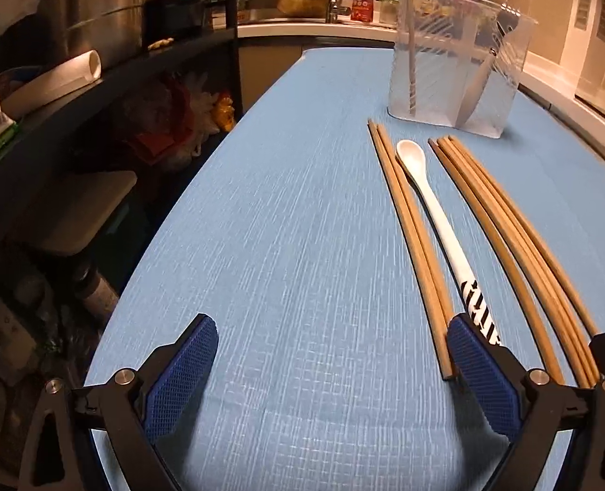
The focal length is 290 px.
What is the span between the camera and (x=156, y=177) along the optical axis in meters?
0.659

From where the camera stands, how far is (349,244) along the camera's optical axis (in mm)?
156

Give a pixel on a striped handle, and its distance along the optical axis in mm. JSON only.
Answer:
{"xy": [442, 229], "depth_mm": 155}

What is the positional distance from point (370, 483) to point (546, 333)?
111 millimetres

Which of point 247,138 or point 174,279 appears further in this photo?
point 247,138

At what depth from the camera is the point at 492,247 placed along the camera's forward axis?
0.149 metres

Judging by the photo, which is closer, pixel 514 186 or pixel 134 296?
pixel 134 296

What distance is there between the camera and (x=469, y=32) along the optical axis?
19.4 cm

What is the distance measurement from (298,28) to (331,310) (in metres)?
0.907

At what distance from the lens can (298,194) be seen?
0.187 metres

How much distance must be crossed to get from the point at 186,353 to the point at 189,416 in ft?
0.100

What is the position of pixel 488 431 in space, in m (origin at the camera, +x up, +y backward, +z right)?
(-0.077, -0.082, 0.072)

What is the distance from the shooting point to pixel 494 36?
0.617 ft

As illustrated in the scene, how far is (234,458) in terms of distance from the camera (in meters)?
0.084

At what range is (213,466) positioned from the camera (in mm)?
81

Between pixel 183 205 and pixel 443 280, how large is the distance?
16.3cm

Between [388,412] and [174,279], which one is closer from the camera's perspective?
[388,412]

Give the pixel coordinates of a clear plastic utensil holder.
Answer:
(461, 77)

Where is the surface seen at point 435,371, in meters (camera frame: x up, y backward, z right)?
(-0.053, -0.104, 0.054)
